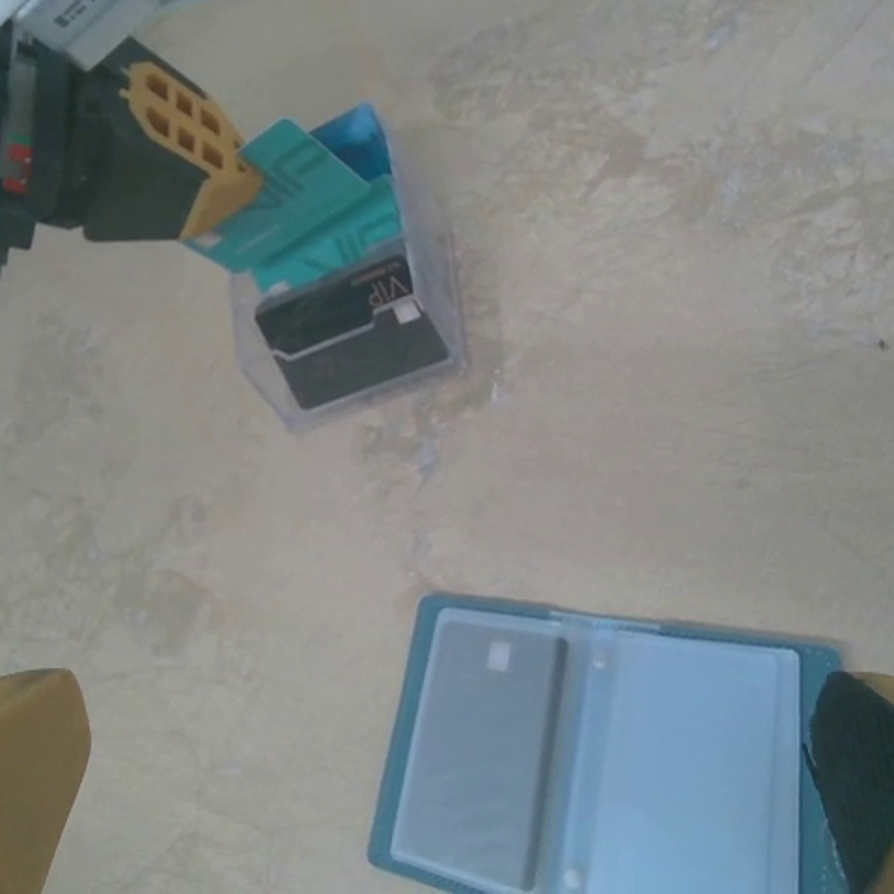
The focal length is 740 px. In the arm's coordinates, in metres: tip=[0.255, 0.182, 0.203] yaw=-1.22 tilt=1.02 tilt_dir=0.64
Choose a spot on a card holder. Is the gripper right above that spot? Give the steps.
Card holder: at (693, 745)
Going straight down, the gripper lands at: (696, 781)
Offset right in the image ≈ 0.001 m
Offset up in the image ≈ 0.011 m
Image right, in the arm's axes = (cos(yaw), sin(yaw)) = (cos(-1.22), sin(-1.22)) = (0.344, -0.939)
Image up, in the arm's axes = (-sin(yaw), cos(yaw)) = (0.939, 0.344)
Move = offset right × image right + offset up × image up = 0.001 × (0.344, -0.939) + 0.011 × (0.939, 0.344) = (0.011, 0.003) m
Goal = tip + move = (0.255, 0.182) + (0.011, 0.003) = (0.266, 0.185) m
Length of the move = √(0.011² + 0.003²) = 0.011 m
Lined up (within 0.02 m)? 0.011 < 0.02, so yes
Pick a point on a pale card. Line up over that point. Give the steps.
Pale card: at (488, 745)
Going straight down, the gripper lands at: (696, 781)
Offset right in the image ≈ -0.073 m
Offset up in the image ≈ 0.015 m
Image right, in the arm's axes = (cos(yaw), sin(yaw)) = (cos(-1.22), sin(-1.22)) = (0.344, -0.939)
Image up, in the arm's axes = (-sin(yaw), cos(yaw)) = (0.939, 0.344)
Move = offset right × image right + offset up × image up = -0.073 × (0.344, -0.939) + 0.015 × (0.939, 0.344) = (-0.011, 0.074) m
Goal = tip + move = (0.255, 0.182) + (-0.011, 0.074) = (0.244, 0.256) m
Length of the move = √((-0.011)² + 0.074²) = 0.075 m
Lined up before moving (within 0.02 m)? 0.075 ≥ 0.02, so no
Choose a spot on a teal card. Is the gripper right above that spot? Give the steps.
Teal card: at (310, 185)
Going straight down, the gripper lands at: (696, 781)
Offset right in the image ≈ -0.122 m
Offset up in the image ≈ 0.251 m
Image right, in the arm's axes = (cos(yaw), sin(yaw)) = (cos(-1.22), sin(-1.22)) = (0.344, -0.939)
Image up, in the arm's axes = (-sin(yaw), cos(yaw)) = (0.939, 0.344)
Move = offset right × image right + offset up × image up = -0.122 × (0.344, -0.939) + 0.251 × (0.939, 0.344) = (0.194, 0.201) m
Goal = tip + move = (0.255, 0.182) + (0.194, 0.201) = (0.449, 0.383) m
Length of the move = √(0.194² + 0.201²) = 0.279 m
Lined up (within 0.02 m)? 0.279 ≥ 0.02, so no
